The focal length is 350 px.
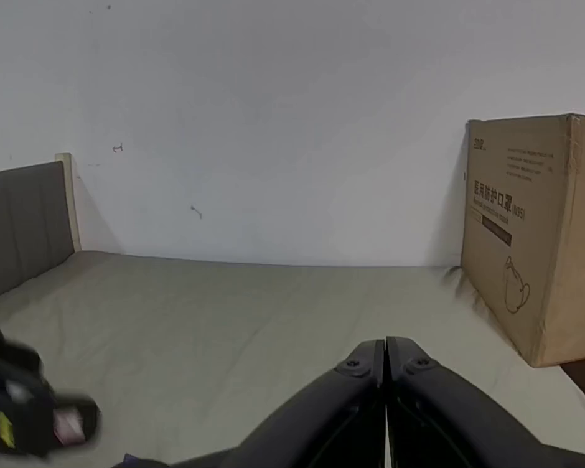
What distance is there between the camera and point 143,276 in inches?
43.80

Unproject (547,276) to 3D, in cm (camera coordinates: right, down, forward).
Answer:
(45.3, 9.2, 52.2)

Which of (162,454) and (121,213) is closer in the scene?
(162,454)

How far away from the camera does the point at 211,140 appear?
1162 millimetres

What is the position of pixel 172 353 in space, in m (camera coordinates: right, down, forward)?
(-0.264, 0.251, 0.718)

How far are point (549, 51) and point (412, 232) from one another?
0.806 meters

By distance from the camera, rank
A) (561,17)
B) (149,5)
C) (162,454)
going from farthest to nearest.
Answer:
(149,5) > (561,17) > (162,454)

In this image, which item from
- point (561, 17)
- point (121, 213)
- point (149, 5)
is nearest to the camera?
point (561, 17)

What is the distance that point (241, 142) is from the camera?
114.6 cm

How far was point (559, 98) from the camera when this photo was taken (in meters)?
0.898

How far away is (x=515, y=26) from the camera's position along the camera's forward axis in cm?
86.1

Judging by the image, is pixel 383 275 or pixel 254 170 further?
pixel 254 170

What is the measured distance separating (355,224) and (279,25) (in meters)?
0.703

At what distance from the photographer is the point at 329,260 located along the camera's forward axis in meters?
1.209

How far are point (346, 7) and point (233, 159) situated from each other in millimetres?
617

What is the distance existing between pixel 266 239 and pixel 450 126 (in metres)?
0.721

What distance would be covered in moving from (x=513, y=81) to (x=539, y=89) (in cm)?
10.8

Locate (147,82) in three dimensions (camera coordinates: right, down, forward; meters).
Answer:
(-0.548, -0.509, 1.148)

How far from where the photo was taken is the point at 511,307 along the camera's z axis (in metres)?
0.681

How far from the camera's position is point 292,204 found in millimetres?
1172

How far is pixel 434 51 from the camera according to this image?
0.949 meters

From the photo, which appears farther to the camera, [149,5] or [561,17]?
[149,5]

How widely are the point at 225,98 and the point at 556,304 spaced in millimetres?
1093
